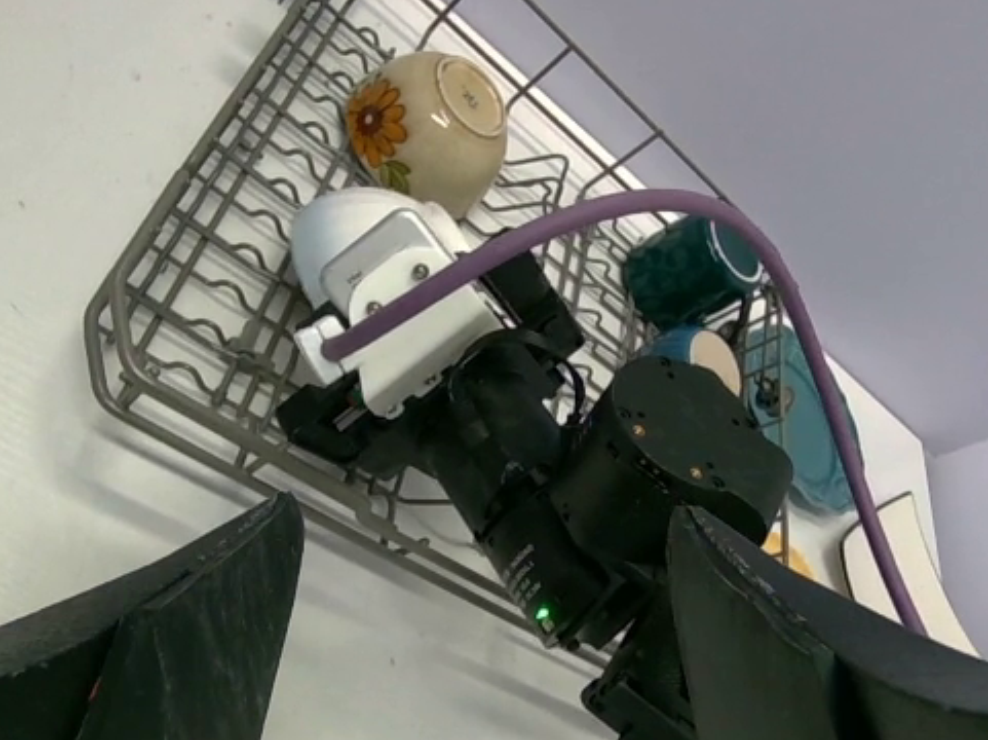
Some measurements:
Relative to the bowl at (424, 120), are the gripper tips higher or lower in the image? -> lower
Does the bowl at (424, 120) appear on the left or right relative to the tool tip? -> left
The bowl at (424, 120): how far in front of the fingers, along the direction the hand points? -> approx. 388 mm
